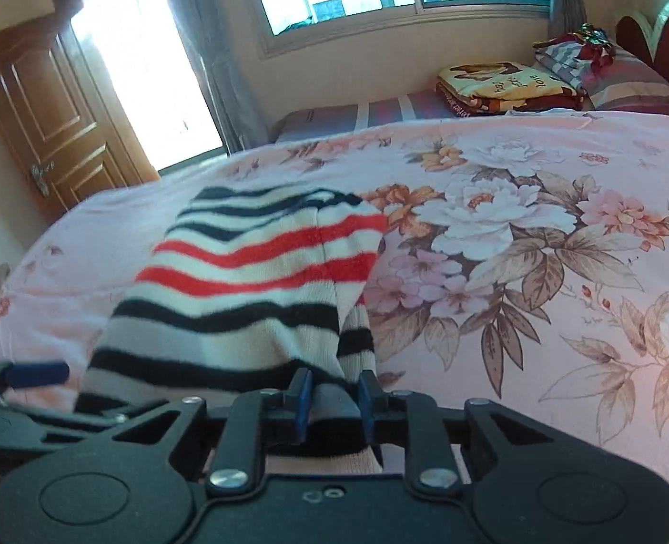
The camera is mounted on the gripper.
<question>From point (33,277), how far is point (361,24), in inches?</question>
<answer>approx 71.5 in</answer>
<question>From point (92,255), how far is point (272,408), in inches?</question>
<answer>approx 20.0 in</answer>
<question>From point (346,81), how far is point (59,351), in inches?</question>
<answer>approx 71.1 in</answer>
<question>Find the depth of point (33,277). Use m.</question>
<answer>The camera is 0.441 m from point (33,277).</answer>
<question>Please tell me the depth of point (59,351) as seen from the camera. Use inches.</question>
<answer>12.2 in, roughly.</answer>
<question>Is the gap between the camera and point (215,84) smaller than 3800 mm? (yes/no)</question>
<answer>Yes.</answer>
